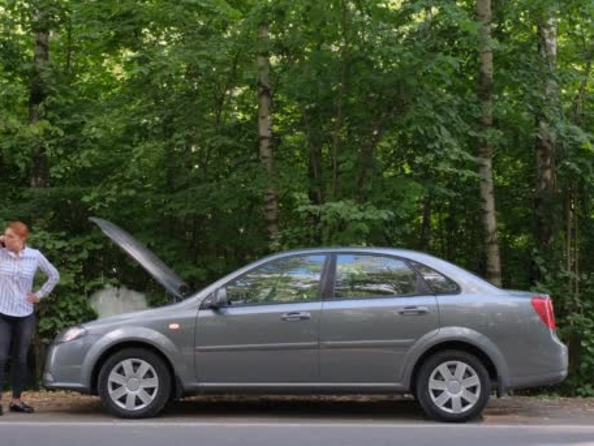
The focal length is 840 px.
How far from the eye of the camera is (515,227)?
1497 centimetres

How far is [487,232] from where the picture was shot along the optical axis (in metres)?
12.4

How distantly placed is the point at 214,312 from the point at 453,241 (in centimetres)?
933

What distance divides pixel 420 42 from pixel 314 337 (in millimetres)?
4712

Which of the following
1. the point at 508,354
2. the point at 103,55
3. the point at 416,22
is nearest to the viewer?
the point at 508,354

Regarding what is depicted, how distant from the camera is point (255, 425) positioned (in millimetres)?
7520

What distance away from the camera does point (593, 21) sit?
37.6ft

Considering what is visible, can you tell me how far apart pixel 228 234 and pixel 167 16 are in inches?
135

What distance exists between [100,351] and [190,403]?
146 centimetres

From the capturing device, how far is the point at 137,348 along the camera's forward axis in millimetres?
7928

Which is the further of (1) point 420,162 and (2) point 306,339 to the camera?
(1) point 420,162

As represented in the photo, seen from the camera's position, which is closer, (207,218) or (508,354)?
(508,354)

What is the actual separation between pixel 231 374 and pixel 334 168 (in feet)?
14.7

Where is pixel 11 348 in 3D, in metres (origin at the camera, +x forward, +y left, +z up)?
(9.29, 3.16, -1.39)

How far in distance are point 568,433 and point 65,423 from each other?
444cm

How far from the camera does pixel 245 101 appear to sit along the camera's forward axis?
13.0 meters

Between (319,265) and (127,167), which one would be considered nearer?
(319,265)

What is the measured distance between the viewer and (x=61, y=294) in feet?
37.6

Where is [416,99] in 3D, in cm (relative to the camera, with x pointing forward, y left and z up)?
(1086, -153, 158)

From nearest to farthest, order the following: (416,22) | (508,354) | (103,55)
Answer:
(508,354)
(416,22)
(103,55)

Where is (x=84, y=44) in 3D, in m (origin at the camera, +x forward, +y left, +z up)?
(13.95, 3.53, 2.95)

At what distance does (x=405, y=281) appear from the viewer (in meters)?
7.94

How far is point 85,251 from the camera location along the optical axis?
11.7 metres
